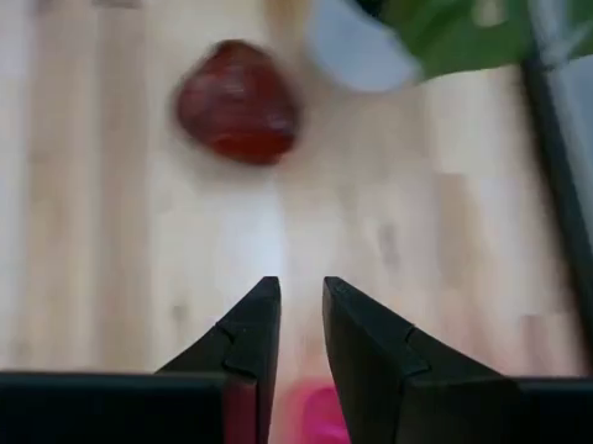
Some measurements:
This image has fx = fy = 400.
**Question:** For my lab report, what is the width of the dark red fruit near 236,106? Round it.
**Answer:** About 8cm.

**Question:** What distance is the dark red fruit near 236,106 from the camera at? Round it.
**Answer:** Maybe 24cm.

